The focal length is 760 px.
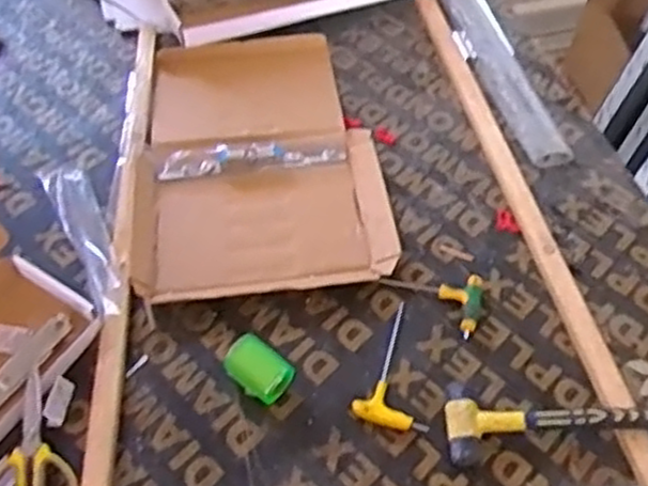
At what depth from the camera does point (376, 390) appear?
0.79 meters

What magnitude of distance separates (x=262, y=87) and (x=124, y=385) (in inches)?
18.25

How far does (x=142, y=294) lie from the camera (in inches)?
33.52

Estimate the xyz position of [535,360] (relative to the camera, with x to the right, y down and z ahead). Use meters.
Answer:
(0.225, 0.124, 0.820)

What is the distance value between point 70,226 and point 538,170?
1.940 feet

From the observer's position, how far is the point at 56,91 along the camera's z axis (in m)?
1.10

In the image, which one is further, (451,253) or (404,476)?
(451,253)

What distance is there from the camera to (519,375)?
2.652ft

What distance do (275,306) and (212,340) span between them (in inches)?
3.09

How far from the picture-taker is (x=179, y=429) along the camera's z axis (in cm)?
77.8

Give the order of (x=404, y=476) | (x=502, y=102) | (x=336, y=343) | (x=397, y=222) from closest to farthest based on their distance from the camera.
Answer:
(x=404, y=476)
(x=336, y=343)
(x=397, y=222)
(x=502, y=102)

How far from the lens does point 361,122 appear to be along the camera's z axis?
102.5 centimetres

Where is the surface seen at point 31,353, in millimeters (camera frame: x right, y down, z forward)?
(-306, 114, 806)

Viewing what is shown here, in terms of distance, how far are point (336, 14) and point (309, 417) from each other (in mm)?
645

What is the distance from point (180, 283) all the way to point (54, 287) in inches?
6.01

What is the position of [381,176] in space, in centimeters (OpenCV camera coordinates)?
(7.3, -8.5, 96.0)

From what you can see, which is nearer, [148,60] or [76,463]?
[76,463]

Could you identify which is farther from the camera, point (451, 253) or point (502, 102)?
point (502, 102)

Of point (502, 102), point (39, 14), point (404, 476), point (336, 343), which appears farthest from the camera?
point (39, 14)

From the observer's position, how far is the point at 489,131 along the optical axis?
1011 mm

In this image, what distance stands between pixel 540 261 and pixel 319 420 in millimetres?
314

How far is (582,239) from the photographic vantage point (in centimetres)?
91.4

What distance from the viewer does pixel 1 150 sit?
102.2cm
